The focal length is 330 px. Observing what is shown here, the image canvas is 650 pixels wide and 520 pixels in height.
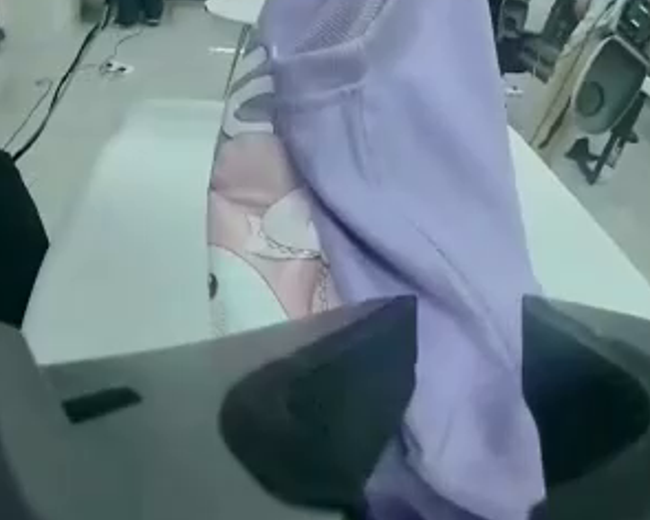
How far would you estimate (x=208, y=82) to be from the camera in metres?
1.95

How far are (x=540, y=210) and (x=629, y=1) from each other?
129.7cm

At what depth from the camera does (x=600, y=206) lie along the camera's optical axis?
1.50 meters

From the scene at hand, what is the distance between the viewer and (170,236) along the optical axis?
31.4 centimetres

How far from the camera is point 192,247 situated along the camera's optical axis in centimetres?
31.0

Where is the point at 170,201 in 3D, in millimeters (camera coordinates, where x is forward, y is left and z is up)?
(339, 150, 48)

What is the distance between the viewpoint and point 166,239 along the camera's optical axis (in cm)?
31.3

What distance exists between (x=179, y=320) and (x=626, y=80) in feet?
5.42

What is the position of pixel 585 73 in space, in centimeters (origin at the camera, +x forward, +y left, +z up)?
(91.2, -101.9, 71.6)

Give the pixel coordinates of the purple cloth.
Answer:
[408, 89]

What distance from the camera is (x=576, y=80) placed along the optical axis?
0.96m

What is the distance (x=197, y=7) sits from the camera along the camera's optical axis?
2838mm

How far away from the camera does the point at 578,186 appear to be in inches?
63.67
